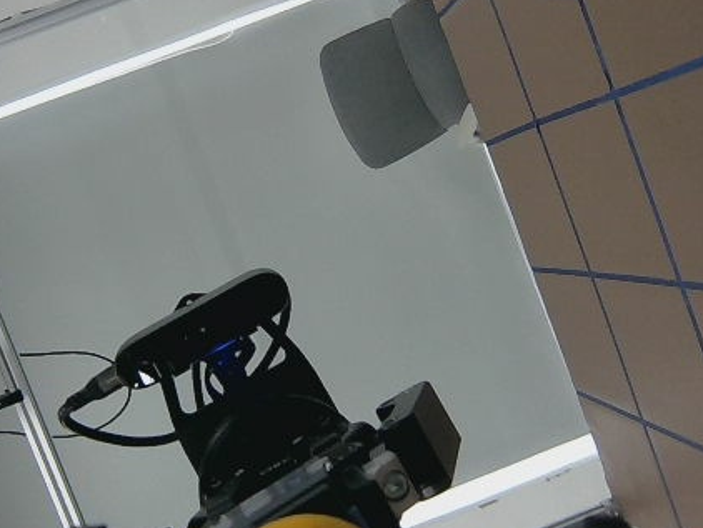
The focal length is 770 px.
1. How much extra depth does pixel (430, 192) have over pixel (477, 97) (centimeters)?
Something like 70.8 cm.
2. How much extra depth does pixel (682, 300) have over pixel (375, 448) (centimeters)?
Something like 68.7 cm.
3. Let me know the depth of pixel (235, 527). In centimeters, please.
Estimated at 25.3 cm.
